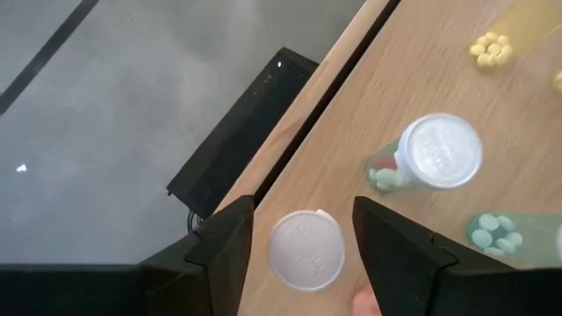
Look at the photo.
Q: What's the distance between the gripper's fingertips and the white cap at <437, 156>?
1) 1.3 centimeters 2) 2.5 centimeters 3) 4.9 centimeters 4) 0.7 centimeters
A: 3
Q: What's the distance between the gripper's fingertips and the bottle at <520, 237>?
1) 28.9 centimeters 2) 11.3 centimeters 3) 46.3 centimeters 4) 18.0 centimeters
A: 2
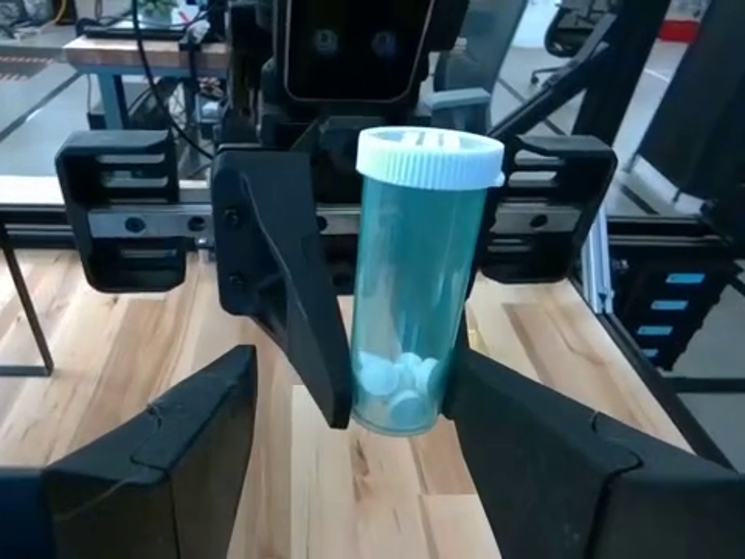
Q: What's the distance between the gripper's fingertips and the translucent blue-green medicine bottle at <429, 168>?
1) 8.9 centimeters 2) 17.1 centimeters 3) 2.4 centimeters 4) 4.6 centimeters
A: 4
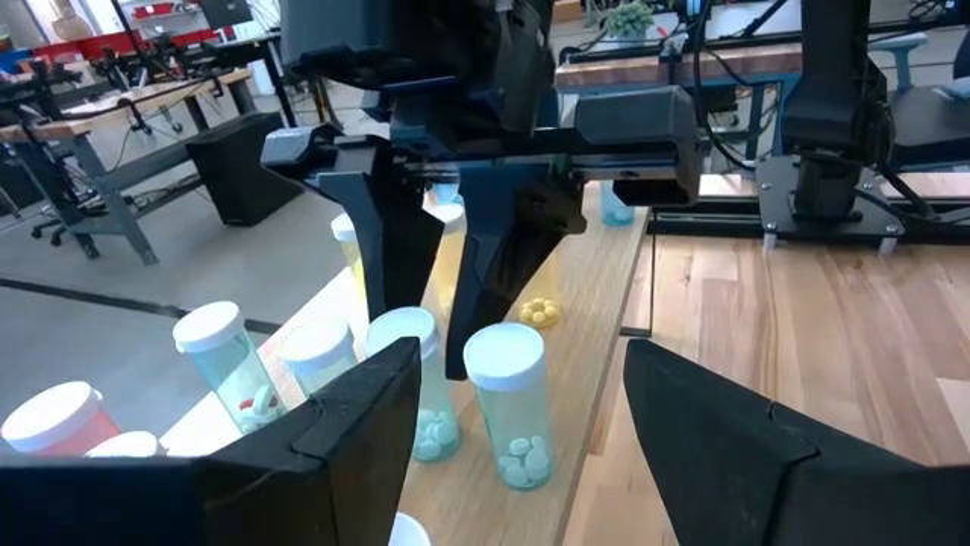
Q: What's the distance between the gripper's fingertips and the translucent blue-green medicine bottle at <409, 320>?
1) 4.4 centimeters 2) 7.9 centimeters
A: 2
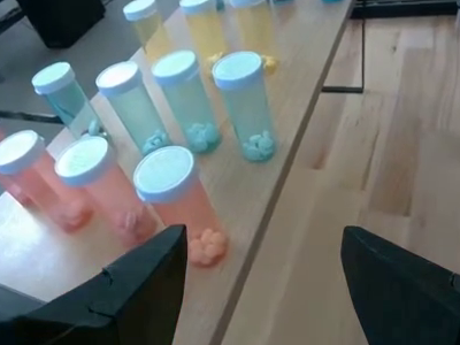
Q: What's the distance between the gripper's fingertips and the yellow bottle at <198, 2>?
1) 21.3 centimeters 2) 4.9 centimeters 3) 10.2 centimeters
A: 1
